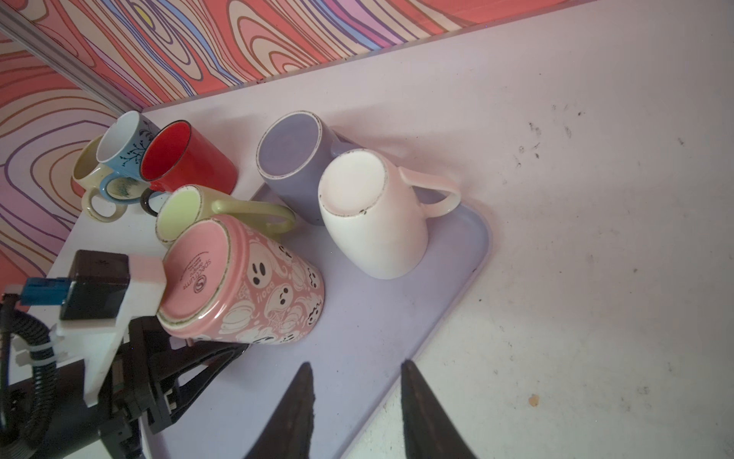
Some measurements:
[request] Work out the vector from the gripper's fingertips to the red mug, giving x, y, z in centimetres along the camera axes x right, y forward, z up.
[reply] (-20.6, 21.8, 12.9)
